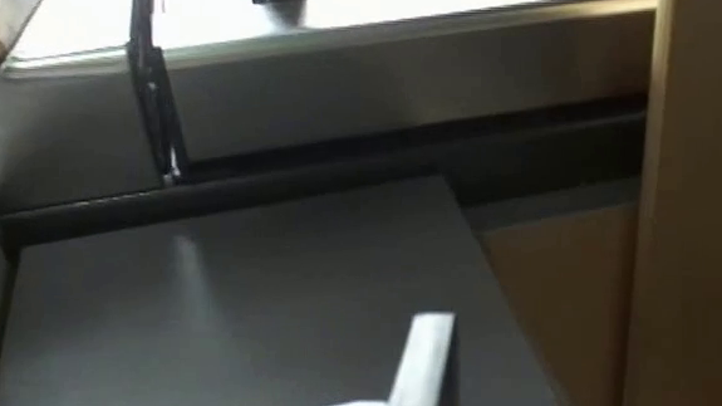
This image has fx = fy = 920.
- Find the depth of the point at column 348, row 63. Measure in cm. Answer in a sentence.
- From where the picture was taken, the point at column 348, row 63 is about 35 cm away.
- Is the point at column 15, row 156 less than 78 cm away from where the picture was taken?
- yep
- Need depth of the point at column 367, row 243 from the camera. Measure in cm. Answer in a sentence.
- The point at column 367, row 243 lies at roughly 34 cm from the camera.
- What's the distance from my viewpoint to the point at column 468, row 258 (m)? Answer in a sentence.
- The point at column 468, row 258 sits 0.32 m from the camera.
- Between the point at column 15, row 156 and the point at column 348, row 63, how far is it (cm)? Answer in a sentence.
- A straight line from the point at column 348, row 63 to the point at column 15, row 156 would be 12 cm long.
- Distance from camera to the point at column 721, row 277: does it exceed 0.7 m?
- nope
